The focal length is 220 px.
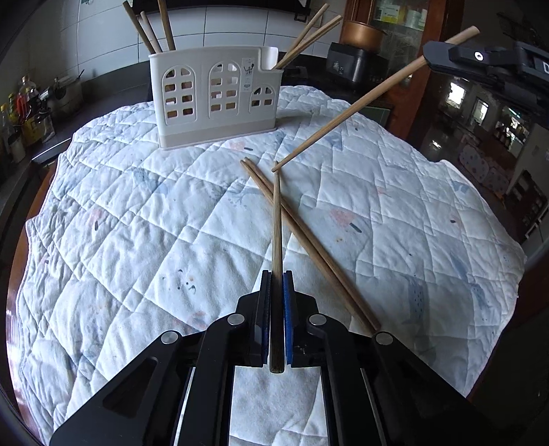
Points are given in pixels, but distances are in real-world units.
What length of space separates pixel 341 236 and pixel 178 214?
0.157 meters

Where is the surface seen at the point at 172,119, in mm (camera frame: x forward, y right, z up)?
(244, -138, 140)

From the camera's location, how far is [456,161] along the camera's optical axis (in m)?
2.617

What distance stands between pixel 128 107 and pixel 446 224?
0.714 m

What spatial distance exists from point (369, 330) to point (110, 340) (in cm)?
19.2

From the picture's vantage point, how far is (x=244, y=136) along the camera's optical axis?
311 millimetres

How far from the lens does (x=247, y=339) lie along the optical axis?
0.070 m

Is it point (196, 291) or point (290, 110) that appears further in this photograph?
point (290, 110)

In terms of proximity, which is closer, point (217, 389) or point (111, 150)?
point (217, 389)

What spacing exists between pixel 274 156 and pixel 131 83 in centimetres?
97.0

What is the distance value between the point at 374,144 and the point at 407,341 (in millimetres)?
348

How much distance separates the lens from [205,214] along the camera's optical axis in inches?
7.73

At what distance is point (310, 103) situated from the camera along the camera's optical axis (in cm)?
47.9

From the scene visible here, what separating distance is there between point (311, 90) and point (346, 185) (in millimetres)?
510

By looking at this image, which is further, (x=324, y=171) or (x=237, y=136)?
(x=237, y=136)

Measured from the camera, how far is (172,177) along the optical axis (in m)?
0.231

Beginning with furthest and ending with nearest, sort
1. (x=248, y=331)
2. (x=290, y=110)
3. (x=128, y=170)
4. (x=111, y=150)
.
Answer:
(x=290, y=110) → (x=111, y=150) → (x=128, y=170) → (x=248, y=331)

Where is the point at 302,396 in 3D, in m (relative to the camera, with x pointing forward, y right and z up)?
(0.103, 0.017, -0.110)

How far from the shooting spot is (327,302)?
151 mm

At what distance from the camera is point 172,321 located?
0.420ft

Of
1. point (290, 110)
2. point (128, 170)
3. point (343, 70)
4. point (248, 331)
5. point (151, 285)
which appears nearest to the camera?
point (248, 331)

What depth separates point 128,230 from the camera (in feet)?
0.568

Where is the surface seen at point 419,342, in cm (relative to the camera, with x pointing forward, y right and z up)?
(12.7, 11.8, -9.8)
